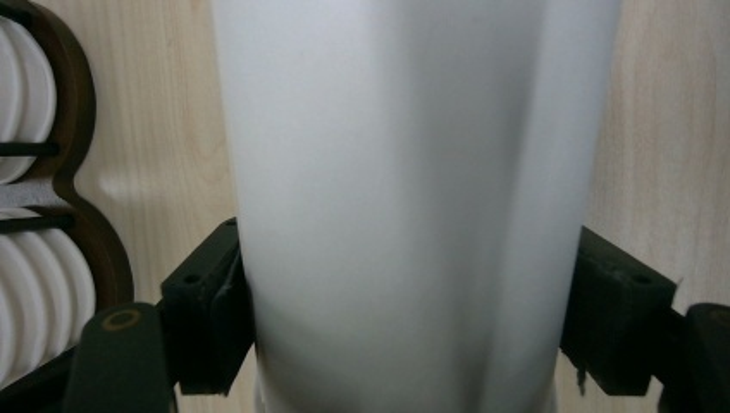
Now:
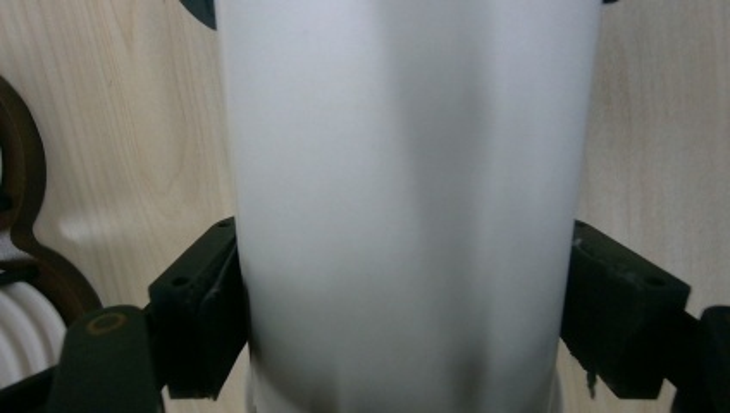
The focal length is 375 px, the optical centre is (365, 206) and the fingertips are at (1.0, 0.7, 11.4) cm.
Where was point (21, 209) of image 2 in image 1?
[66, 157]
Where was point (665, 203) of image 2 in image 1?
out of view
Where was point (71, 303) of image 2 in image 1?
[101, 256]
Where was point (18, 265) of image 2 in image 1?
[55, 212]
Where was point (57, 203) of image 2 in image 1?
[101, 156]
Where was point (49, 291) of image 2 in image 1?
[81, 241]
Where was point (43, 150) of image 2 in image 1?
[95, 102]
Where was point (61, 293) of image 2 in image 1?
[92, 245]
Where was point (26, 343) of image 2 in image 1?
[55, 291]
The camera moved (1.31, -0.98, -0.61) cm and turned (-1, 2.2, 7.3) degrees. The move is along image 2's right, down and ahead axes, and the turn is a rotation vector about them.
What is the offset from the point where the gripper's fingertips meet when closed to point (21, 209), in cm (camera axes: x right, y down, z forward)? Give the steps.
In image 1: (66, 157)
Lens distortion: small
Without the rotation = (66, 157) rotated by (1, -2.2, -7.3) degrees = (37, 189)
Parallax in y = 189 - 209 = -20 px
Pixels from centre = 189 - 206 = -17 px
Depth = (focal length * move down - pixels from centre * move ahead) / parallax = (375 * (-0.98) - (-17) * (-0.61)) / (-20) = (-367.5 - 10.37) / (-20) = -377.87 / (-20) = 18.9 cm
Right of the camera ≈ -17.5 cm
Down from the camera ≈ 0.1 cm
From the fingertips = (right, down, depth) - fingertips = (-17.5, 0.1, 18.9) - (1.0, 0.7, 11.4) = (-18.5, -0.6, 7.5) cm
Between the fingers? no
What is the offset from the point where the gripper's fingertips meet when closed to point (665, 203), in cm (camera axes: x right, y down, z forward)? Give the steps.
In image 1: out of view, so can't triangulate
Depth by eye ≈ 14.9 cm
Right of the camera ≈ 12.1 cm
Down from the camera ≈ -0.1 cm
From the fingertips = (right, down, depth) - fingertips = (12.1, -0.1, 14.9) - (1.0, 0.7, 11.4) = (11.1, -0.8, 3.5) cm
Between the fingers? no
